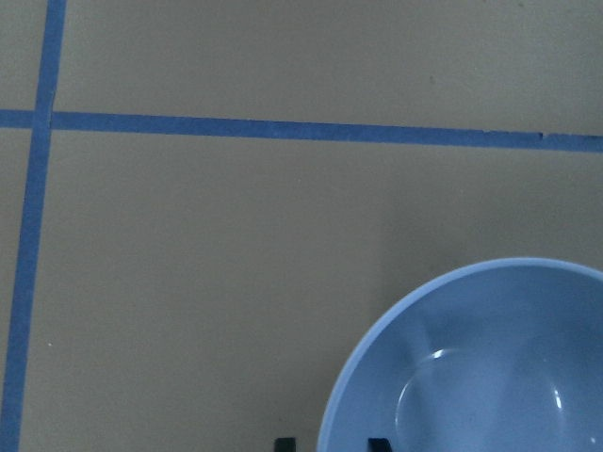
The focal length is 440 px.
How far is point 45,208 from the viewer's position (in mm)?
215

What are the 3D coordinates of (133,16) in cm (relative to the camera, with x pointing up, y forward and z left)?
(11.2, 23.0, 8.9)

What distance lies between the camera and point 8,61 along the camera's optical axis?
0.736 feet

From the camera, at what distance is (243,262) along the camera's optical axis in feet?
0.710

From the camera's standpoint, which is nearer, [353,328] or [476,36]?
[353,328]

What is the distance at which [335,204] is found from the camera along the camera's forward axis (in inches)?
8.74

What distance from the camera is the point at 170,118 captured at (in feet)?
0.734

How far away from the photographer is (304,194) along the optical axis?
0.222m

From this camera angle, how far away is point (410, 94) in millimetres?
231

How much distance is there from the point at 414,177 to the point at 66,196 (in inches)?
6.87

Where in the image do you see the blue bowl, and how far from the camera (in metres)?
(489, 366), 0.204 metres

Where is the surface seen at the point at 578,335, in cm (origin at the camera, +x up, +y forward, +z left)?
(-4.8, 19.5, -12.4)

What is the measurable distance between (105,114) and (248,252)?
0.101 metres

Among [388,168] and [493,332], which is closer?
[493,332]

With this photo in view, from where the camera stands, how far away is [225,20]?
23.2cm

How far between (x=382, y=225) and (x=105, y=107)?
153 mm

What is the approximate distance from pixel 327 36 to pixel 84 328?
0.192 m
